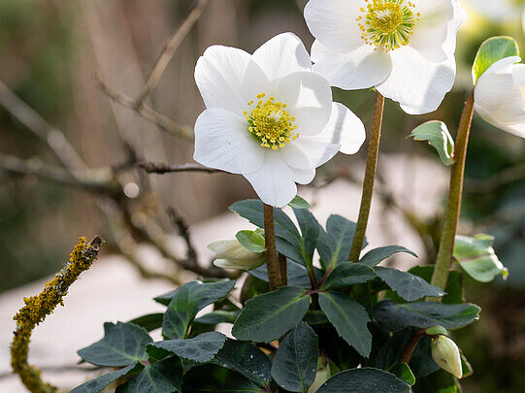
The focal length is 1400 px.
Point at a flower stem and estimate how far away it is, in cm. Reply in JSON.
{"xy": [453, 195], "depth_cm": 59.7}
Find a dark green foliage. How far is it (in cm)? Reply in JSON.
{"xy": [281, 356], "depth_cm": 55.9}
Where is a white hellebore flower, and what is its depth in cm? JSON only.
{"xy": [384, 19], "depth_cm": 54.2}
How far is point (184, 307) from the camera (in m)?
0.580
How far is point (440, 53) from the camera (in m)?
0.546
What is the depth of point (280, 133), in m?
0.545
